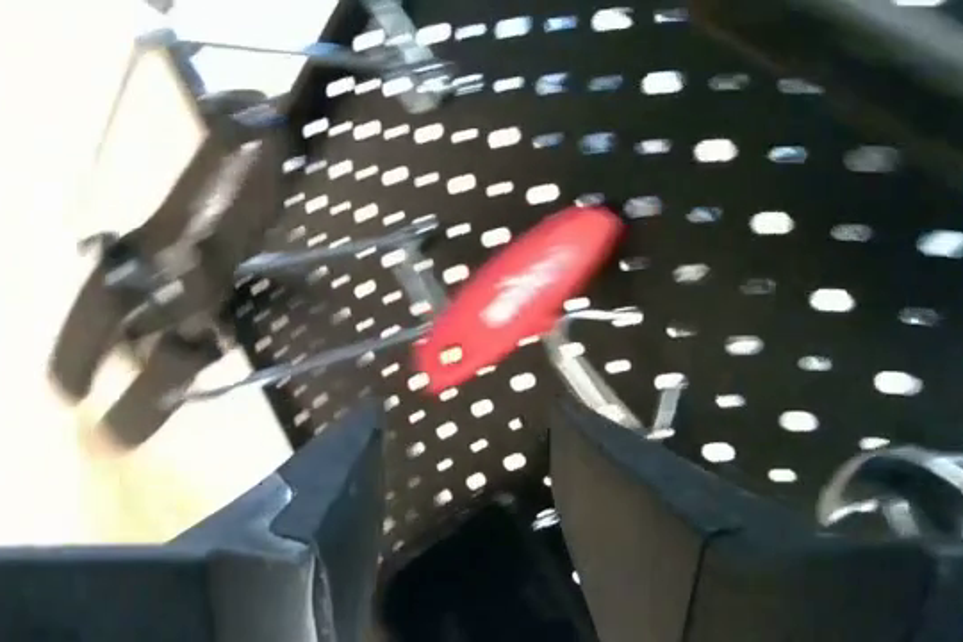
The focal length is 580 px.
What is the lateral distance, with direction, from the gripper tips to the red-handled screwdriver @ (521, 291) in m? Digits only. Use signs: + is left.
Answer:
-0.022
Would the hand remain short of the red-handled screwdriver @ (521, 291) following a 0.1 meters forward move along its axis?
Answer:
no
